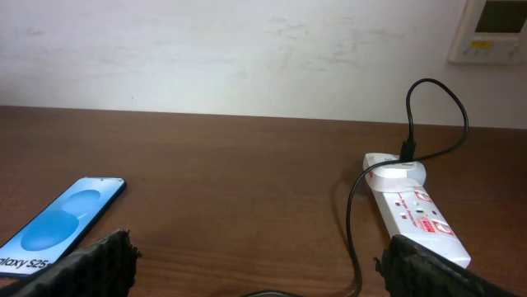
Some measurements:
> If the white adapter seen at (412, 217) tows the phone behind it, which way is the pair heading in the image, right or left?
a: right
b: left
a
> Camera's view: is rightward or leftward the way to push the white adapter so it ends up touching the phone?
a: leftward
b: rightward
a
